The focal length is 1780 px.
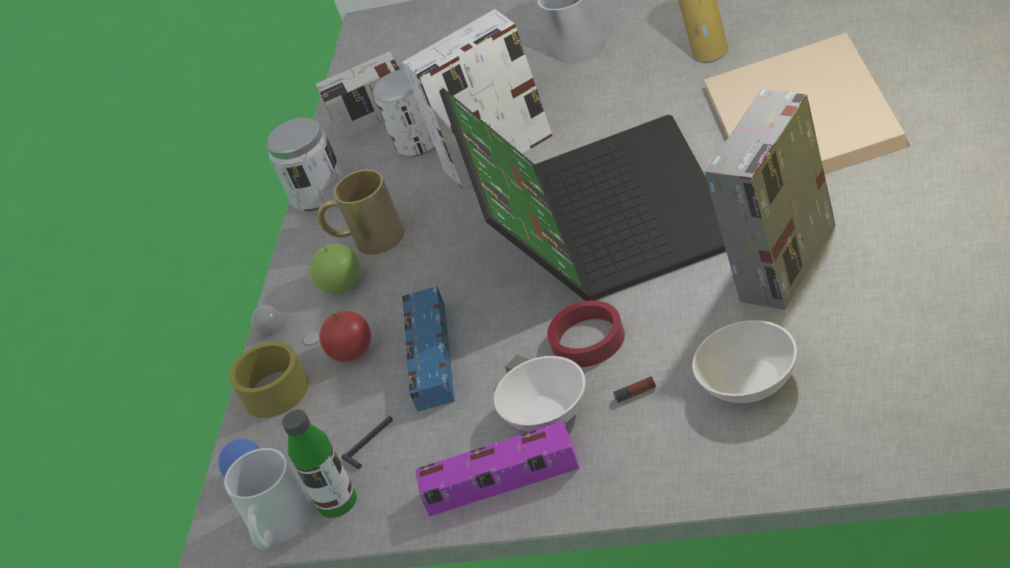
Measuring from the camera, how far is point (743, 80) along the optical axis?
98.03 inches

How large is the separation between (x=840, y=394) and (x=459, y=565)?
112.9 centimetres

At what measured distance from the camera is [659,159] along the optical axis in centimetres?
243.0

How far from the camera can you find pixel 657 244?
2298mm

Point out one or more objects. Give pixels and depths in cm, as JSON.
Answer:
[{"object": "box", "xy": [480, 85], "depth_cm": 245.8}, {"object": "bowl", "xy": [540, 393], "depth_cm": 216.5}]

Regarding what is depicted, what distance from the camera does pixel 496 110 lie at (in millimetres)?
2492

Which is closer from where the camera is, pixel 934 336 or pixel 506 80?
pixel 934 336

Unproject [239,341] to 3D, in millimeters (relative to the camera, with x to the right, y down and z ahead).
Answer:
(-540, 118, 3618)

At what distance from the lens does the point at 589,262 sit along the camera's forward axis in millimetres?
2312

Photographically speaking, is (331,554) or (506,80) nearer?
(331,554)

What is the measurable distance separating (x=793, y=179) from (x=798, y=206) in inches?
1.62

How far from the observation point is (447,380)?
7.191ft

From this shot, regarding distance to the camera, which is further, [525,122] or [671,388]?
[525,122]

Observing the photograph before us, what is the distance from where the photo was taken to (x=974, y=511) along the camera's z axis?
109.39 inches

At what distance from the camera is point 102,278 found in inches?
154.46

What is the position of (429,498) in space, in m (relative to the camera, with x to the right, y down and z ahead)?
(-0.087, 0.248, 2.054)

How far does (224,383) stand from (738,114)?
4.825 feet

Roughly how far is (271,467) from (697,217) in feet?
2.100
